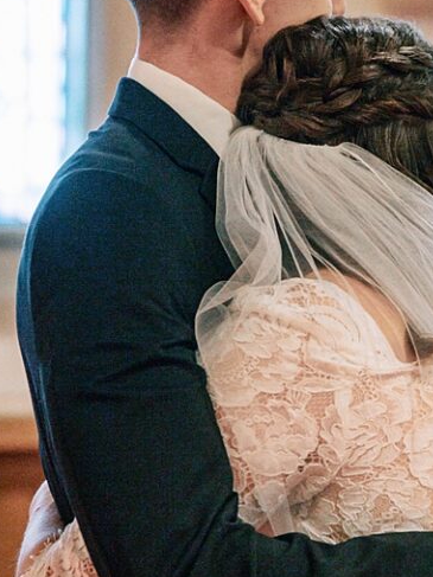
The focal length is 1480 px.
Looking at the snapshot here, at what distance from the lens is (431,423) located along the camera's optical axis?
4.76ft

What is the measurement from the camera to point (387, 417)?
142cm

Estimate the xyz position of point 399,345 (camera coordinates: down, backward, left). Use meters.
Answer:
(0.06, -1.49, -0.18)

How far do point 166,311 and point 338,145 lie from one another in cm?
30

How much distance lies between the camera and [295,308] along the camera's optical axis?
1.43 metres

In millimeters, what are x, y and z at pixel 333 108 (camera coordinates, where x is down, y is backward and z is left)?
(-190, -1560, -124)

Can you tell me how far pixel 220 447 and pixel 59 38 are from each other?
529cm

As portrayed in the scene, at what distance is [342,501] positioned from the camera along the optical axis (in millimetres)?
1450

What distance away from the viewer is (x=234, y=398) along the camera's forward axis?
1410mm

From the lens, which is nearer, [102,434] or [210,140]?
[102,434]

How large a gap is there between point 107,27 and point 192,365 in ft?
16.4

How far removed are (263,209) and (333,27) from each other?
0.73 ft

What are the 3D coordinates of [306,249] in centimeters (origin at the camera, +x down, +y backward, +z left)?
(-4, -151, -9)

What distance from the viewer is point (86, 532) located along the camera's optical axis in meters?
1.37

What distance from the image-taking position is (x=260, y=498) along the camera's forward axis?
4.66 ft

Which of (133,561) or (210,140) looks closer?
(133,561)

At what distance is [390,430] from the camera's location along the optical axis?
143 centimetres

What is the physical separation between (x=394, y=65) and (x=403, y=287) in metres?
0.24

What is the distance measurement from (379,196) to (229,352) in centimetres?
25

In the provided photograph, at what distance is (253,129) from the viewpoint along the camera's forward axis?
1.58 meters

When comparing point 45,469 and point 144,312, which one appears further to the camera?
point 45,469
